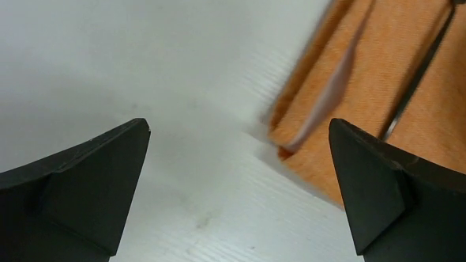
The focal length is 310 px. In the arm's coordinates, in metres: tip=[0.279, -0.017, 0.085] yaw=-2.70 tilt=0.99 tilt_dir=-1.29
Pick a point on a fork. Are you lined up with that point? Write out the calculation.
Fork: pixel (442, 32)
Spot straight below the gripper: (222, 122)
Gap right in the picture ≈ 0.181 m
Gap up in the picture ≈ 0.072 m
Picture right, in the arm's axes = (cos(yaw), sin(yaw)) = (cos(-2.70), sin(-2.70)) = (-0.904, -0.427)
Picture up, in the arm's axes = (-sin(yaw), cos(yaw)) = (0.427, -0.904)
Move = gap right × picture right + gap up × picture up = 0.181 × (-0.904, -0.427) + 0.072 × (0.427, -0.904) = (-0.133, -0.142) m
New position = tip + move = (0.279, -0.017) + (-0.133, -0.142) = (0.146, -0.159) m
Length of the move = √((-0.133)² + (-0.142)²) = 0.195 m
Lined up (within 0.02 m)? 0.195 ≥ 0.02, so no
